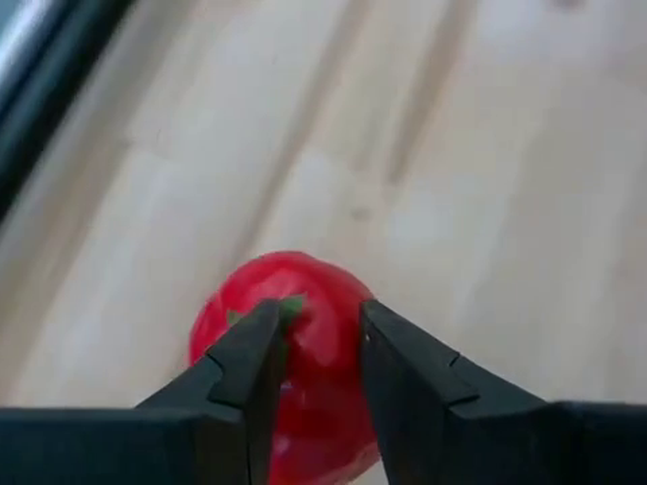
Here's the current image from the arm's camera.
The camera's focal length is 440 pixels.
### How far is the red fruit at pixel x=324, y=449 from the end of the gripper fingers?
I'd put it at 2.9 cm.

